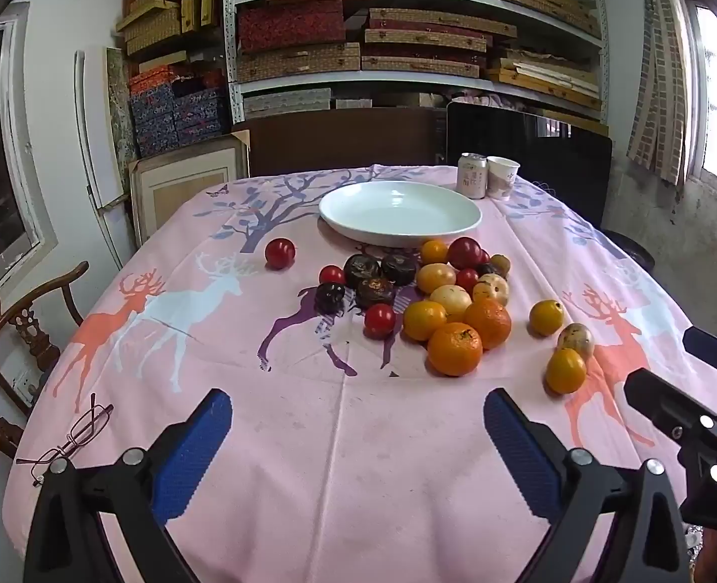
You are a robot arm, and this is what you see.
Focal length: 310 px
### Compare the depth of pixel (364, 401) and pixel (353, 71); which is closer to the camera? Answer in a sentence.
It's pixel (364, 401).

### Compare the depth of pixel (486, 511) and pixel (140, 525); which is closer to the camera? Answer in a sentence.
It's pixel (140, 525).

### Compare the depth of pixel (312, 504) and pixel (148, 404); which is closer to the camera? Answer in a sentence.
It's pixel (312, 504).

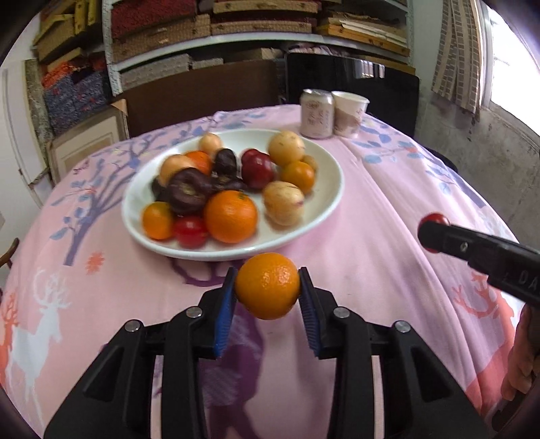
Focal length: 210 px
### Compare the depth of pixel (279, 146) and pixel (408, 266); which is closer to the camera? Answer in a sentence.
It's pixel (408, 266).

### Compare the depth of pixel (372, 210) and pixel (195, 66); which is closer to the camera? Answer in a sentence.
It's pixel (372, 210).

### Compare the depth of pixel (264, 285) and pixel (374, 346); which is closer to the camera? Answer in a sentence.
It's pixel (374, 346).

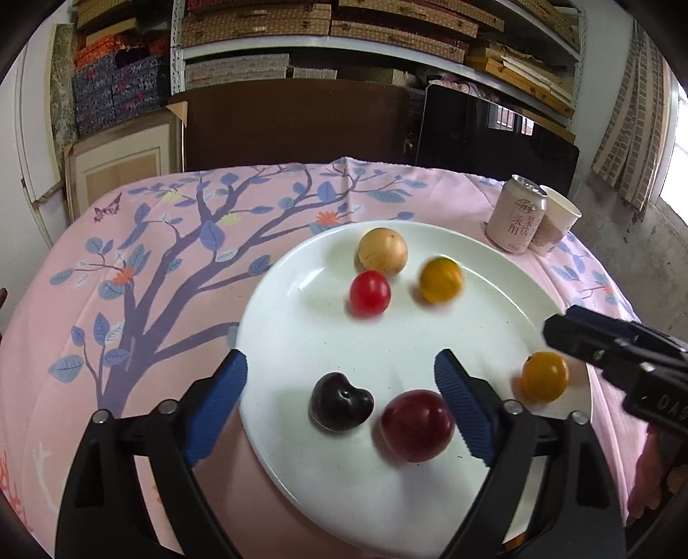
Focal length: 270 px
### Compare the depth of pixel (384, 195) and pixel (462, 154); which is closer to the camera? Answer in a sentence.
It's pixel (384, 195).

### Compare the depth of pixel (176, 395) and pixel (550, 287); which is closer to the camera? Answer in a sentence.
It's pixel (176, 395).

### Compare the depth of pixel (333, 427) and pixel (409, 328); which is closer to the camera? Answer in a sentence.
It's pixel (333, 427).

